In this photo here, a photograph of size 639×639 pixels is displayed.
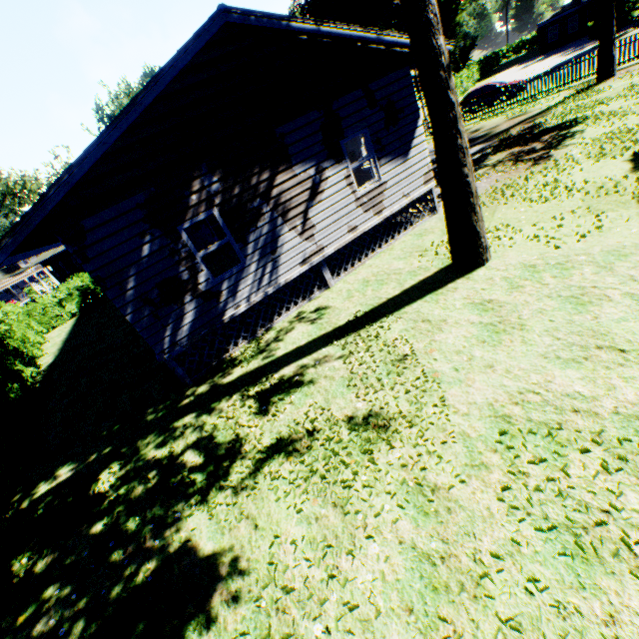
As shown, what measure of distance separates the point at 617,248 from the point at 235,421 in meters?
8.26

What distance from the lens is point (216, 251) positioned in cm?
1728

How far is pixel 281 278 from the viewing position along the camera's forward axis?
906 cm

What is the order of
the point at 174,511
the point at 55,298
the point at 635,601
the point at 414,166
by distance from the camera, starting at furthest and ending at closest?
the point at 55,298 > the point at 414,166 > the point at 174,511 > the point at 635,601

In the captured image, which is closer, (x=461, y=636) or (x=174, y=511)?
(x=461, y=636)

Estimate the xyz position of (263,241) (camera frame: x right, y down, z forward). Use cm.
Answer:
(-151, -209, 853)

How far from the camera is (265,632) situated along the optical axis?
3471 mm

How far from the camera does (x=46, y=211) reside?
5.86 m

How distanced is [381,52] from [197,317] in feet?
28.9

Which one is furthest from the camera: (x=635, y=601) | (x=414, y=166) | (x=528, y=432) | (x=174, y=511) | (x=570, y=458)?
(x=414, y=166)

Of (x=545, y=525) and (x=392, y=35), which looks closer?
(x=545, y=525)

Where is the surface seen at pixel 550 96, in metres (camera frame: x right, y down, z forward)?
(14.20, -13.71, 19.62)

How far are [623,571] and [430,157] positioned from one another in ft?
68.6

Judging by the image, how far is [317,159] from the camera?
8.70 m

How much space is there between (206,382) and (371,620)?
6.35 m

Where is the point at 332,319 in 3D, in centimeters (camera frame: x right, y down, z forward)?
(35, -1, 836)

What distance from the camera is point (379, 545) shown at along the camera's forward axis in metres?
3.70

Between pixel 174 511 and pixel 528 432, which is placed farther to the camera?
pixel 174 511

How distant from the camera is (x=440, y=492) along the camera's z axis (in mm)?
3898

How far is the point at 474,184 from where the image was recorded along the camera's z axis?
679 centimetres

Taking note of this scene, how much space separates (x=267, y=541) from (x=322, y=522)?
2.67 ft

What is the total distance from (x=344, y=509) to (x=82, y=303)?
27.6m

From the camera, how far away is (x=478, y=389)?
4852 millimetres
